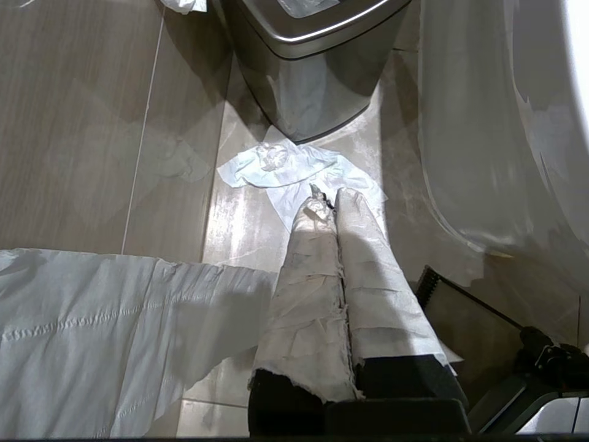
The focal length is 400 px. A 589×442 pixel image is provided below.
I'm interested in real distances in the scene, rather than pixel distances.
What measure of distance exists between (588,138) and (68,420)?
0.976 ft

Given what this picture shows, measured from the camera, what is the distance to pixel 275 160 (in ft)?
2.178

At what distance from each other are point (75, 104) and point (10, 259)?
222 millimetres

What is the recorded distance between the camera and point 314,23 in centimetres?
38.2

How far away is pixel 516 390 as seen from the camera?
41.5 cm

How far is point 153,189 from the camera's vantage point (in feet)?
1.426

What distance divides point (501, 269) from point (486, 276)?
28 millimetres

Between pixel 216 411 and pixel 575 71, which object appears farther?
pixel 216 411

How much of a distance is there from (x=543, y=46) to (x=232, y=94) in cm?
52.6

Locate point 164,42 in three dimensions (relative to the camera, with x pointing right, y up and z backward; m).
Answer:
(-0.138, 0.190, -0.424)

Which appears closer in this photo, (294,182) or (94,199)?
(94,199)

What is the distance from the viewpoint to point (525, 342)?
507 mm

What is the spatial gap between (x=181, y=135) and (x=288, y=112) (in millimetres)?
154

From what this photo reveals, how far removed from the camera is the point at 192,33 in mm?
506

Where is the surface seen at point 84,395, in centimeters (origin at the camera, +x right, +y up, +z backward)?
(-8.1, -6.7, -15.2)

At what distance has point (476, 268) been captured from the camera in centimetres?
65.2

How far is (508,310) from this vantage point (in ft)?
2.097

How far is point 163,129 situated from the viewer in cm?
44.8

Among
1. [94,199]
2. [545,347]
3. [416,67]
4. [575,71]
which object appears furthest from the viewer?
[416,67]

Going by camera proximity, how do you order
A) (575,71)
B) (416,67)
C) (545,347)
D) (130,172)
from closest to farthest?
(575,71) < (130,172) < (545,347) < (416,67)

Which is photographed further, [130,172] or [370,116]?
[370,116]

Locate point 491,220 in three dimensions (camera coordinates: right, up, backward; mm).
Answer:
(278, 0, -561)

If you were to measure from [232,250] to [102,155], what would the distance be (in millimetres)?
347
